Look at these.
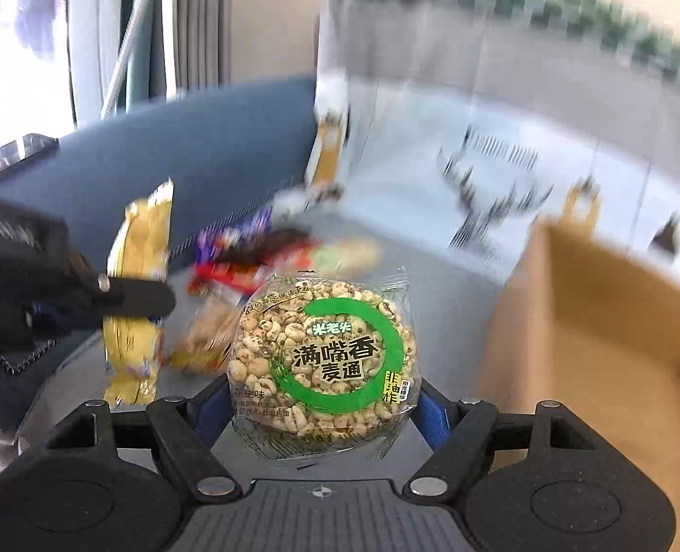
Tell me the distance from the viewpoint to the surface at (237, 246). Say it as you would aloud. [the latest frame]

Thirty-nine centimetres

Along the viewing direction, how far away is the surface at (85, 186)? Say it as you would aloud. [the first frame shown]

Twenty-four centimetres

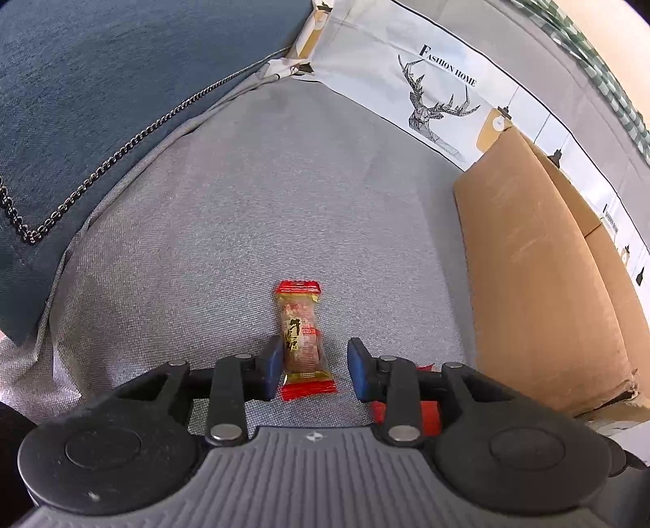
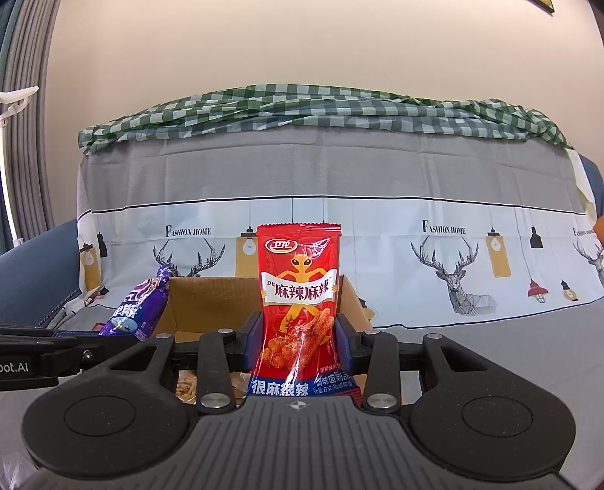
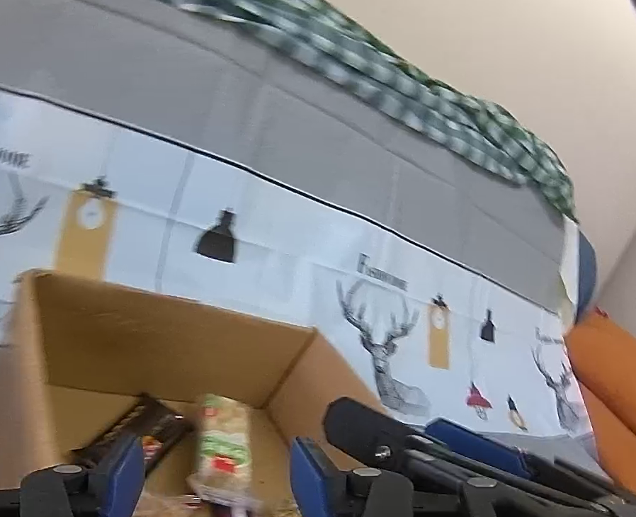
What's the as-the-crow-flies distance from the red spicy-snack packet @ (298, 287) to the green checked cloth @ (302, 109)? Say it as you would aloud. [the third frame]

Fifty-nine centimetres

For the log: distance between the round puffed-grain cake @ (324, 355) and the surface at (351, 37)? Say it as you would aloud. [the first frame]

Sixty centimetres

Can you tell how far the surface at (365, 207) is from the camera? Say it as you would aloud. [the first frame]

Fifty-four centimetres

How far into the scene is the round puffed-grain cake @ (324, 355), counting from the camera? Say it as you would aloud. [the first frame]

Eleven centimetres

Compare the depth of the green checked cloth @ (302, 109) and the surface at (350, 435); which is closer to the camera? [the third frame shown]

The surface at (350, 435)

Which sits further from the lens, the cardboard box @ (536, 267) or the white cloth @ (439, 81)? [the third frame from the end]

The white cloth

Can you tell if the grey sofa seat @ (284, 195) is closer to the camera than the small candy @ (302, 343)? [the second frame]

No

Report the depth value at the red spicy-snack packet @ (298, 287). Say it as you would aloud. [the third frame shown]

Fourteen centimetres

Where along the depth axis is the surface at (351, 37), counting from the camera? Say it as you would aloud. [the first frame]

Fifty-two centimetres

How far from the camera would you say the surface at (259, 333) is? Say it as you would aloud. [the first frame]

Twelve centimetres

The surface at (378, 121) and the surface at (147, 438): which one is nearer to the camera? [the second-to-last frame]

The surface at (147, 438)

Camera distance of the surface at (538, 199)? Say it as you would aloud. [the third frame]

Sixty-two centimetres

